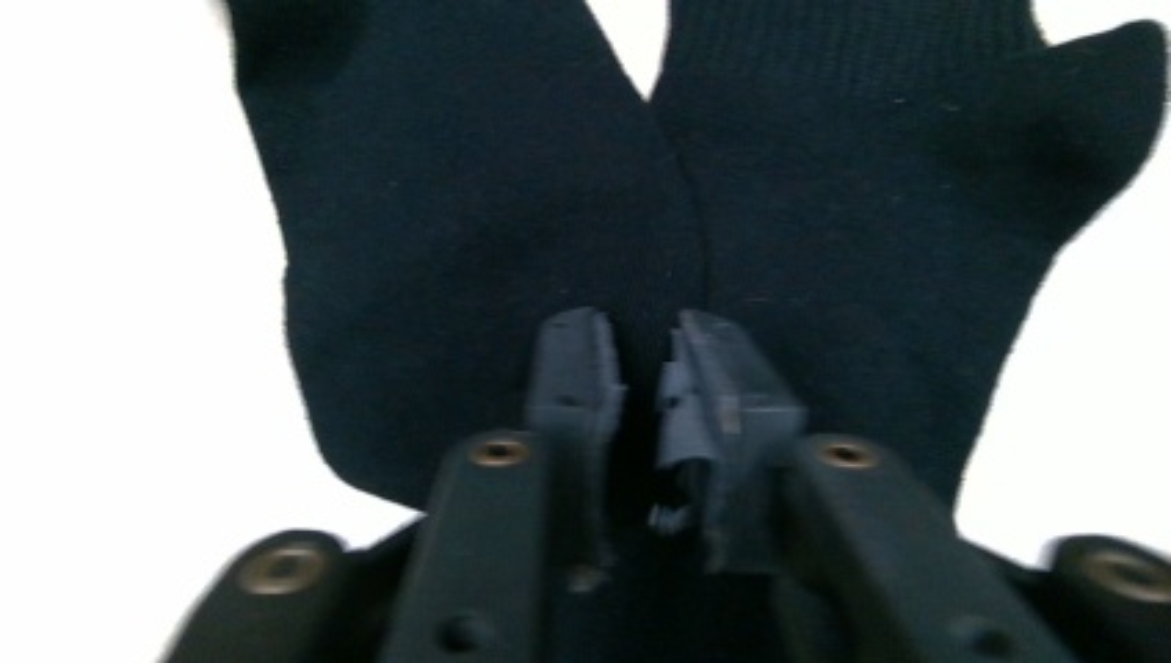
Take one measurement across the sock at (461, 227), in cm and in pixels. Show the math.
True size: about 7.6 cm
Edge pixels: (289, 259), (683, 187)
Size in the image = sqrt((683 - 289)^2 + (259 - 187)^2) = 401 px
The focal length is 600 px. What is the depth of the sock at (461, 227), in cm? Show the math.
Distance from the camera = focal length * true size / size in the image = 600 * 7.6 / 401 = 11.4 cm
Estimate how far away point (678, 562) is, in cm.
9.4
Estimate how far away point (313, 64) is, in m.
0.129
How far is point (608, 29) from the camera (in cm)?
12.4
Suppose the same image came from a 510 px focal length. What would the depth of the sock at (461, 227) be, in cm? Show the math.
Distance from the camera = focal length * true size / size in the image = 510 * 7.6 / 401 = 9.7 cm
